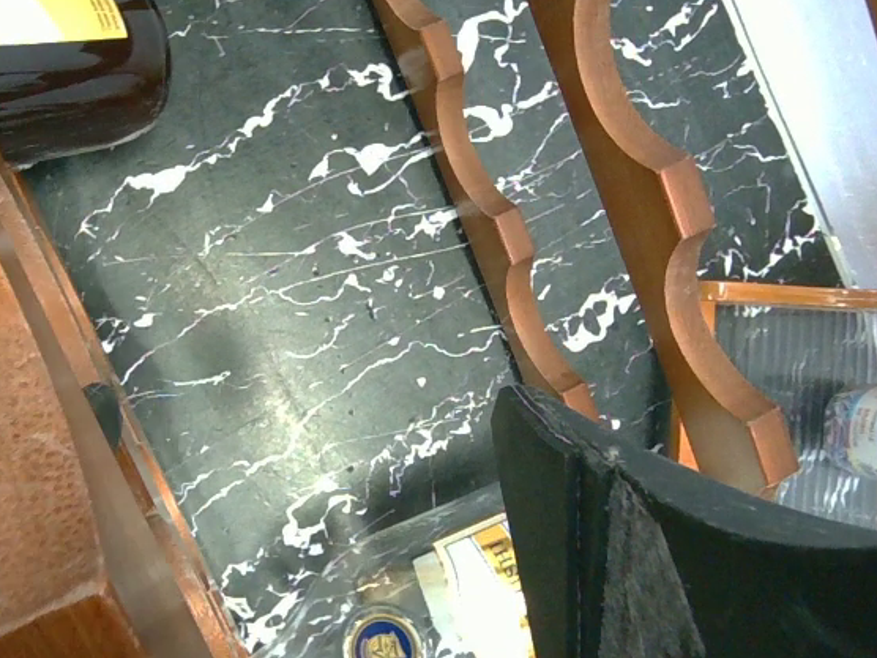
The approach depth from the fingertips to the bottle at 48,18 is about 0.10 m.
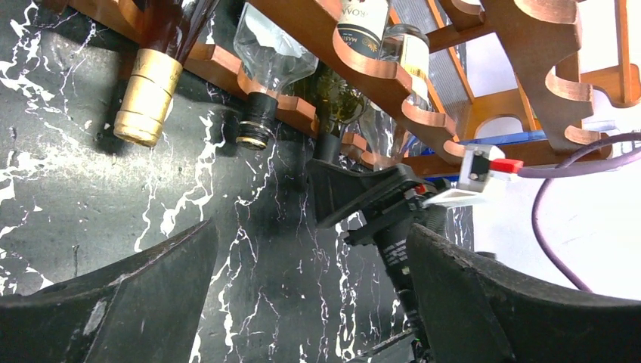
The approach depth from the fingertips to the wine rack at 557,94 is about 0.12 m.
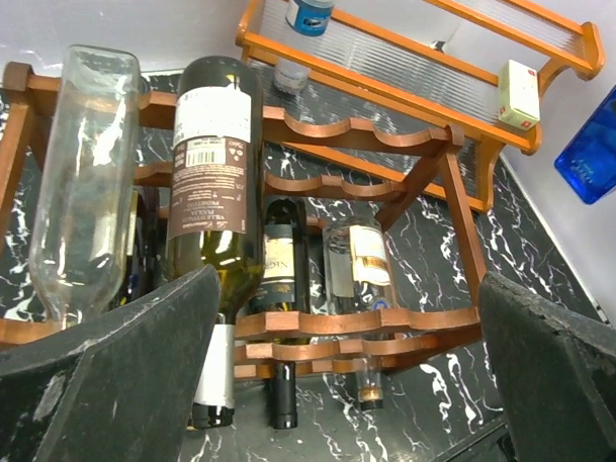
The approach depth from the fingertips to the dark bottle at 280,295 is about 0.19 m.
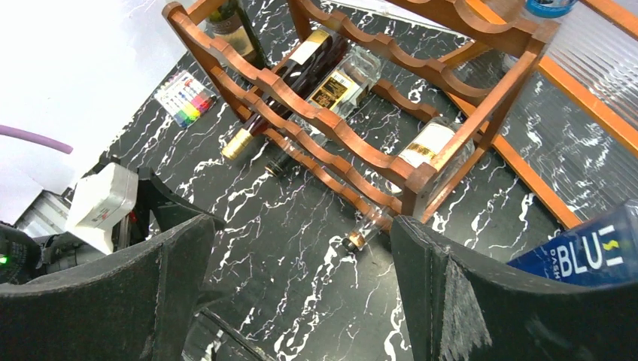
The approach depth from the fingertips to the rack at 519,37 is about 0.25 m.
